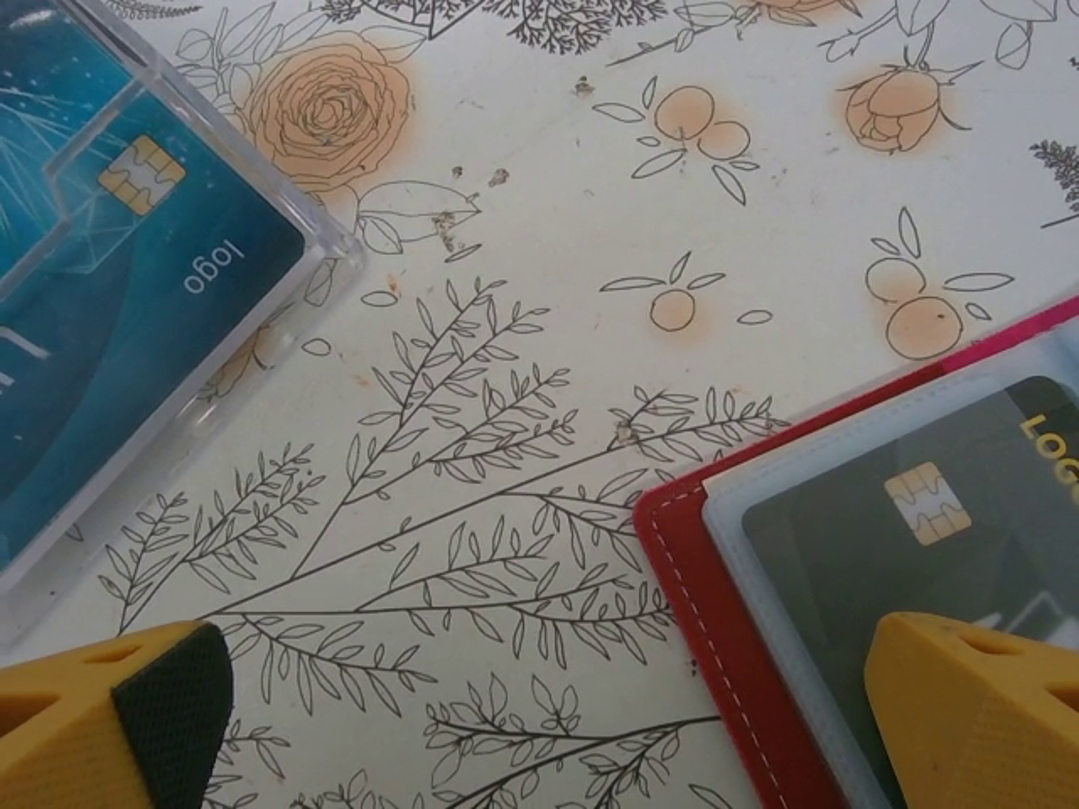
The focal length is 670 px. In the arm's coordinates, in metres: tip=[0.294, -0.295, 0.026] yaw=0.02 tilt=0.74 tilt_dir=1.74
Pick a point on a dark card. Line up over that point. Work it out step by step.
Dark card: at (911, 557)
Going straight down, the gripper lands at: (561, 643)
Gap right in the image ≈ 0.054 m
Gap up in the image ≈ 0.013 m
Image right, in the arm's axes = (cos(yaw), sin(yaw)) = (cos(0.02), sin(0.02)) = (1.000, 0.020)
Image up, in the arm's axes = (-sin(yaw), cos(yaw)) = (-0.020, 1.000)
Move = gap right × image right + gap up × image up = 0.054 × (1.000, 0.020) + 0.013 × (-0.020, 1.000) = (0.054, 0.014) m
Goal = tip + move = (0.294, -0.295) + (0.054, 0.014) = (0.348, -0.281) m
Distance to move = √(0.054² + 0.014²) = 0.056 m
Lined up before moving (within 0.02 m)? 0.056 ≥ 0.02, so no
